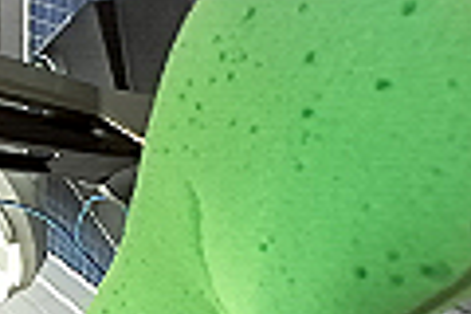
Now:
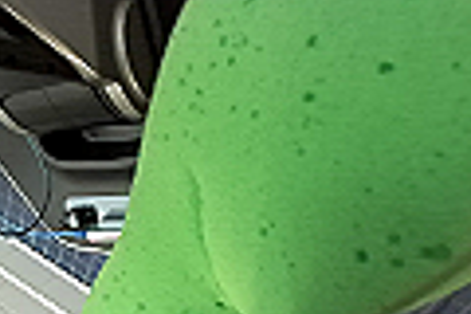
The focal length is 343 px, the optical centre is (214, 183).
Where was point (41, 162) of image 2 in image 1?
hidden
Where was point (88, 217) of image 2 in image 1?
hidden
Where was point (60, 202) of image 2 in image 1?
hidden
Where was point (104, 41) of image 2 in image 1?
hidden
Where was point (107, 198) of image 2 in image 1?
hidden
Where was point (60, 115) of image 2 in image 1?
hidden
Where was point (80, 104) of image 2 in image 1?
hidden
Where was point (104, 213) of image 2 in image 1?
hidden
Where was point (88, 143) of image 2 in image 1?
hidden
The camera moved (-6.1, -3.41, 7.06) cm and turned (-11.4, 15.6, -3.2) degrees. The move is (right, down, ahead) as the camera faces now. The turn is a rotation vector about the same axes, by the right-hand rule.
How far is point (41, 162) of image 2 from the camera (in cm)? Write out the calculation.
Same point in image 1: hidden, so can't triangulate
Depth ≈ 48.3 cm
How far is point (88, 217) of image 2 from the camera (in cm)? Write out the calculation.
Same point in image 1: hidden, so can't triangulate
Depth ≈ 48.3 cm
